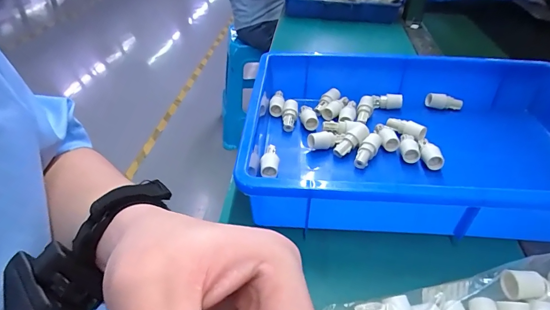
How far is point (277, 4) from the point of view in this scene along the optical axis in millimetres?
1209

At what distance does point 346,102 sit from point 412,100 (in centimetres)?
12.8

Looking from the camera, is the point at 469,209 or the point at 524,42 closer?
the point at 469,209

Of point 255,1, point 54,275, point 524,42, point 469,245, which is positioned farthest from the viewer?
point 255,1

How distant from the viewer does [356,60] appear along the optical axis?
523 mm

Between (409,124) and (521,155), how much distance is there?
0.184 metres

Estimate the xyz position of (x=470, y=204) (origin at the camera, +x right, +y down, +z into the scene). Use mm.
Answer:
(167, 42, 296)

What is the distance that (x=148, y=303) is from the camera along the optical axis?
0.110 m

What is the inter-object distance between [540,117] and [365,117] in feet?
0.911

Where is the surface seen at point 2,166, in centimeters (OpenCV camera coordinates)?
(-16.5, 0.7, 20.8)

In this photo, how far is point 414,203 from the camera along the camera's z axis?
29.7 cm

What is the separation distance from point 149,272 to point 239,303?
0.128ft

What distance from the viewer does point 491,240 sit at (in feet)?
1.144

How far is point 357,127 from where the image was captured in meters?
0.451

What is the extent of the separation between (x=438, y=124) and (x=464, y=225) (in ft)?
0.829

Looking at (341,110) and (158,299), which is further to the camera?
(341,110)

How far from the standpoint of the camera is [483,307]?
277mm

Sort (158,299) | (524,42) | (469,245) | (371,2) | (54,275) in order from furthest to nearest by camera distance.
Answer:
(524,42), (371,2), (469,245), (54,275), (158,299)

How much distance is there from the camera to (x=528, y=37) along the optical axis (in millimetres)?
993

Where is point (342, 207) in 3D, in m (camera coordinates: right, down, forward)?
(0.061, 0.047, 0.312)

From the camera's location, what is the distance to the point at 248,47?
1401mm

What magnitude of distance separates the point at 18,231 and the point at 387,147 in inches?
15.15

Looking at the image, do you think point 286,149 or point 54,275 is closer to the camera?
point 54,275
